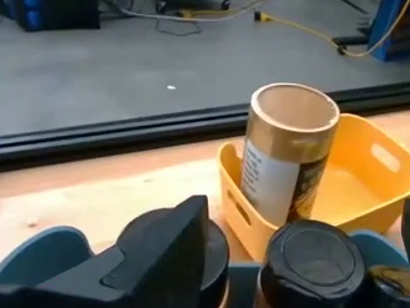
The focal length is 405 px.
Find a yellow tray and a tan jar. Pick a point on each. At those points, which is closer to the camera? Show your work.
Yellow tray: at (380, 172), depth ~ 36.3 cm
Tan jar: at (285, 155), depth ~ 25.3 cm
Depths: 25.3 < 36.3
Answer: tan jar
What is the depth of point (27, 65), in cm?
217.9
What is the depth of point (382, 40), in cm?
295.3
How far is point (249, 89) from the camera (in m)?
2.31
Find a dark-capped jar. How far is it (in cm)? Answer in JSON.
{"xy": [312, 261], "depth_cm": 17.4}
